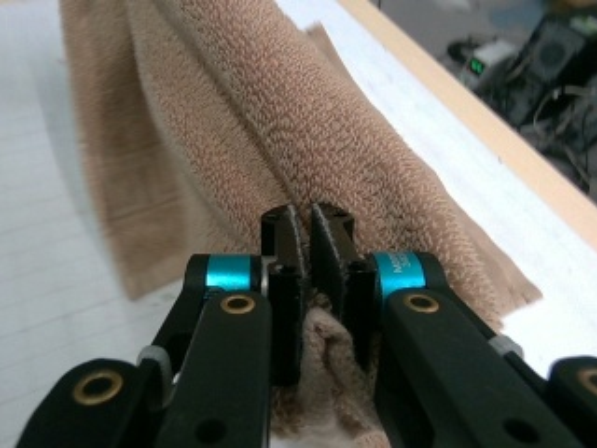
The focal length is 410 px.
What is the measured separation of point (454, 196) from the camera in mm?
373

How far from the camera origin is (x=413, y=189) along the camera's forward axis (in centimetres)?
12.0

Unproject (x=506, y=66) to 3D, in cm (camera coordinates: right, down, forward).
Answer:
(75.2, -57.6, 154.9)

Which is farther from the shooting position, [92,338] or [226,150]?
[92,338]

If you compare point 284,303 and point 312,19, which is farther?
point 312,19

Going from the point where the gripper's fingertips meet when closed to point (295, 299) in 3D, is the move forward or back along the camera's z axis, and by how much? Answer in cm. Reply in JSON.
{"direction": "back", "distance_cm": 3.0}

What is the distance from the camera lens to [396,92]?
0.45 metres

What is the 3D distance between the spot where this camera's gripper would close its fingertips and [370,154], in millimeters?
41

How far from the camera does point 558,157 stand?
1.45m

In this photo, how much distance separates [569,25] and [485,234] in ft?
4.41

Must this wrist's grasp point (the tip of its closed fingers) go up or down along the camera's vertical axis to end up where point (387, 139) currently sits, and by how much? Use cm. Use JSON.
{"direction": "up", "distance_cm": 3.5}

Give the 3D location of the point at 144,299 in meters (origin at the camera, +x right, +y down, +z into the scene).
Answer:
(-0.102, 0.050, 0.258)

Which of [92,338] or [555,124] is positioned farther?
[555,124]

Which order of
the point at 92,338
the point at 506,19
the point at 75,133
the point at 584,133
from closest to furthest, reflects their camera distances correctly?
the point at 92,338
the point at 75,133
the point at 584,133
the point at 506,19

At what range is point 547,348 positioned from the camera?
1.004 feet

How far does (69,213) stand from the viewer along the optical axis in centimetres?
28.3

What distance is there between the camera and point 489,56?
1552mm

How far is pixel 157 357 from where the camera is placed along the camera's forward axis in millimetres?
65

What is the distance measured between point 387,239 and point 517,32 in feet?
7.76

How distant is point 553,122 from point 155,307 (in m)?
1.65

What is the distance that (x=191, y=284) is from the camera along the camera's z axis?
0.08m

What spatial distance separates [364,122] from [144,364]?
10.2 centimetres

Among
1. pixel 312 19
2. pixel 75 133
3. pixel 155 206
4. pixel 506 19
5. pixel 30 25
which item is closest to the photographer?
pixel 155 206

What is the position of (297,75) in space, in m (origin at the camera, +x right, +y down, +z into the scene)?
(-0.001, -0.050, 0.136)

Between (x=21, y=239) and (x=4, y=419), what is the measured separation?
118 millimetres

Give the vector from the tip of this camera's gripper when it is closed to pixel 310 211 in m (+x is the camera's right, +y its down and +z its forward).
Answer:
(0.005, -0.012, 0.010)

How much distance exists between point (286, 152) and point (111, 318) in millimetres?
184
